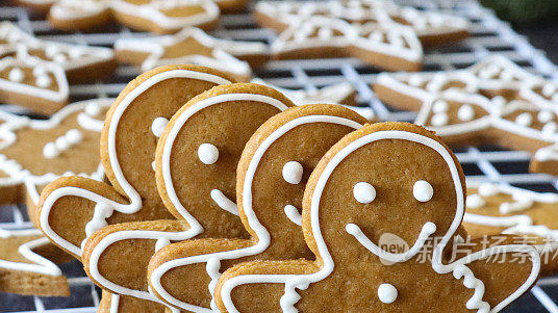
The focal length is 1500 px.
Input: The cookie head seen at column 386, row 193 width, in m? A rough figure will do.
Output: ~0.04 meters
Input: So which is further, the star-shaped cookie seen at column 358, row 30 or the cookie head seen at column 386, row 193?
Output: The star-shaped cookie
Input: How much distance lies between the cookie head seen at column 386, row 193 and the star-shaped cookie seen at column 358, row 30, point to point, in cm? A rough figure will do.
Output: ~30 centimeters
